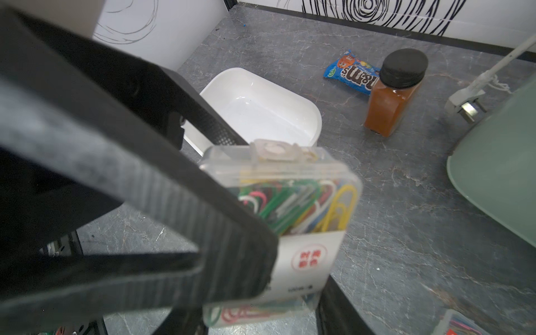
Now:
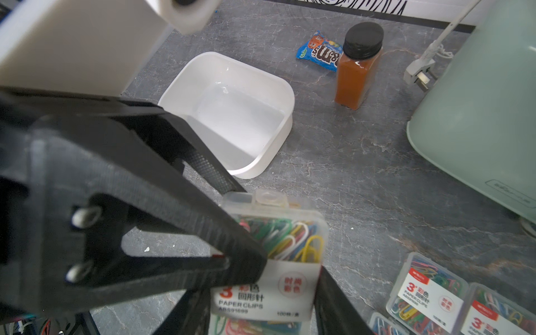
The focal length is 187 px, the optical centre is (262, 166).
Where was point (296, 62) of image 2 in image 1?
[323, 81]
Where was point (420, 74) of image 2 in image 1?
[465, 105]
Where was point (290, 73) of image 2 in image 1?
[316, 92]
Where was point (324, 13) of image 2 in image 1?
[356, 31]
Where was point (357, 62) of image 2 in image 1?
[394, 90]
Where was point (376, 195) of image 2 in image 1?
[408, 235]
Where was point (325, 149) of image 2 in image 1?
hidden
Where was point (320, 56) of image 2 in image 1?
[350, 77]
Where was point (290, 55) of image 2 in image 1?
[317, 74]
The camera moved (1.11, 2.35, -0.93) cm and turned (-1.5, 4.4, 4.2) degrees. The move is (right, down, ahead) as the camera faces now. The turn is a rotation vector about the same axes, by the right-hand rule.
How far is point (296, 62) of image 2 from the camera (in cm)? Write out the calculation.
Match in image 1: (323, 81)
Lens distortion: small, but non-square pixels can throw off triangulation
Estimated depth ≈ 37.6 cm
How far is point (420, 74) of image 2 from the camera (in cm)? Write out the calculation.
Match in image 1: (465, 105)
Lens distortion: small, but non-square pixels can throw off triangulation
Estimated depth ≈ 25.7 cm
